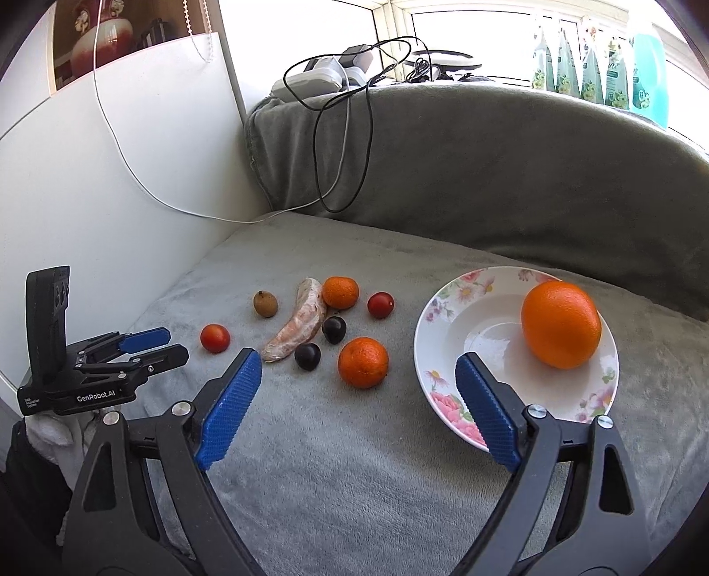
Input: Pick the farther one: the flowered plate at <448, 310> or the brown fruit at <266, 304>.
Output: My answer is the brown fruit.
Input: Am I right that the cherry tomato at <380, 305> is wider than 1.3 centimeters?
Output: Yes.
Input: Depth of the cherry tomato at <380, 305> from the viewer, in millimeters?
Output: Depth: 256 millimeters.
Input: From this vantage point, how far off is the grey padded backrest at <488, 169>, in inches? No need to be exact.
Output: Depth: 10 inches.
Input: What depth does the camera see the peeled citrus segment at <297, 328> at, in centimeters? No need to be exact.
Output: Roughly 25 centimeters.
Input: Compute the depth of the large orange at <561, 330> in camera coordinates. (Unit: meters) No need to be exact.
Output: I'd say 0.15 meters.
